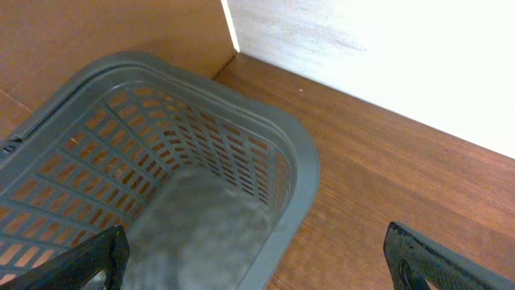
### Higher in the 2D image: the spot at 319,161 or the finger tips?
The spot at 319,161 is higher in the 2D image.

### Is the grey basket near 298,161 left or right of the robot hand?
Right, as far as I can tell.

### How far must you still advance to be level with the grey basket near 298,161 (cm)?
Still 11.5 cm.

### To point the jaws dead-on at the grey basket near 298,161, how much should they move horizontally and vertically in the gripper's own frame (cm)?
Go 3.2 cm right and 3.3 cm down.

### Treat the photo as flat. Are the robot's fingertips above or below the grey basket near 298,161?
In the photo, the robot's fingertips are below the grey basket near 298,161.

